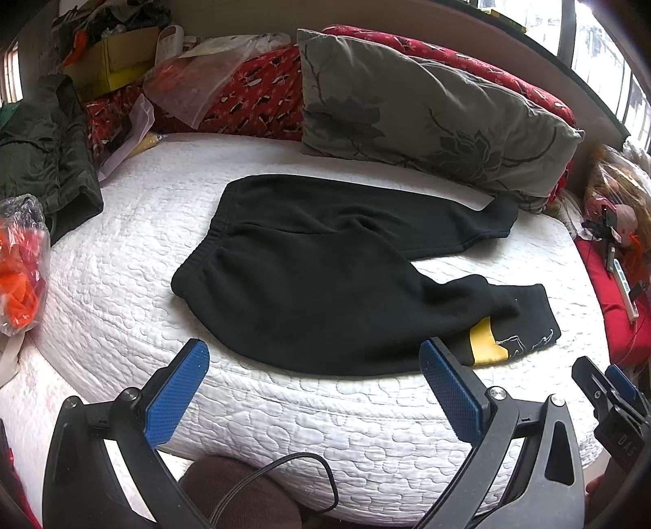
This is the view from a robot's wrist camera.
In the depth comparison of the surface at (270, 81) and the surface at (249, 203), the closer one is the surface at (249, 203).
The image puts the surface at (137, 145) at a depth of forty-seven centimetres.
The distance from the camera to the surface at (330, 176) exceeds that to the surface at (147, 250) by thirteen centimetres.
